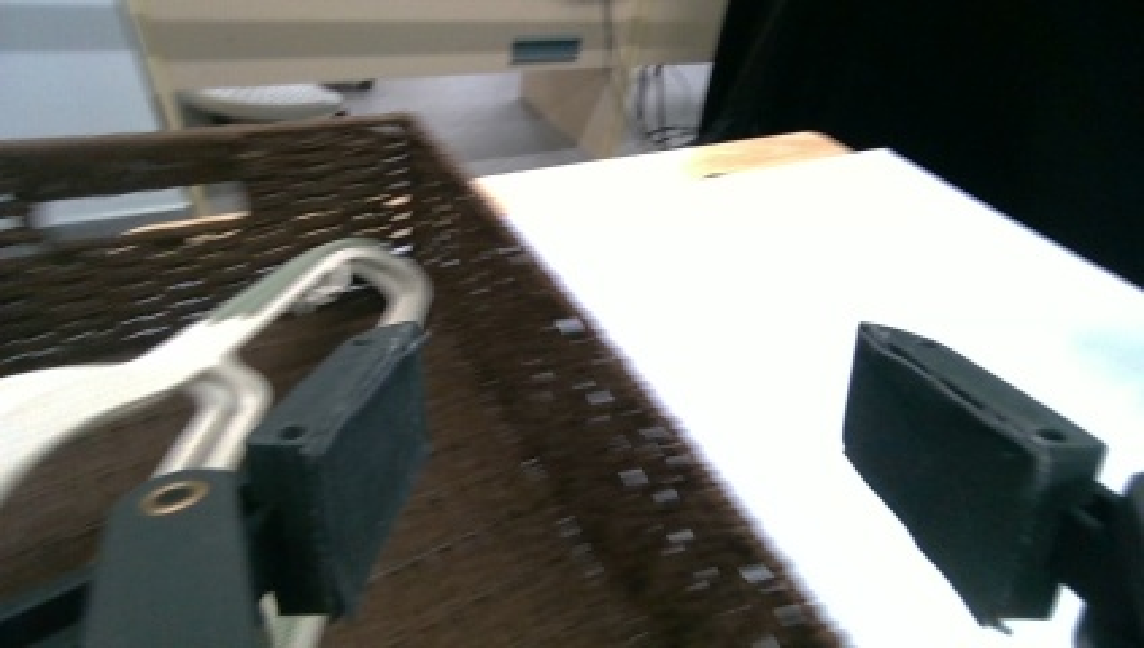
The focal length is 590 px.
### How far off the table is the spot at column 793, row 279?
About 0.0 cm

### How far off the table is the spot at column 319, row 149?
About 10.7 cm

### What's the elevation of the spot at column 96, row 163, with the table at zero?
About 11.2 cm

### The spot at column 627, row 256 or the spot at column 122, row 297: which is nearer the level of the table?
The spot at column 627, row 256

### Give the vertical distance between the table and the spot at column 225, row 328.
About 6.2 cm

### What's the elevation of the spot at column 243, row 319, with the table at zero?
About 6.0 cm

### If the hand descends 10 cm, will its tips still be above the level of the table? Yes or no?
Yes

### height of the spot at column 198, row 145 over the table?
About 11.7 cm

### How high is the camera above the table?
About 26.2 cm

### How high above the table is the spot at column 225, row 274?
About 4.2 cm

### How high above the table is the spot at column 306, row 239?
About 5.5 cm

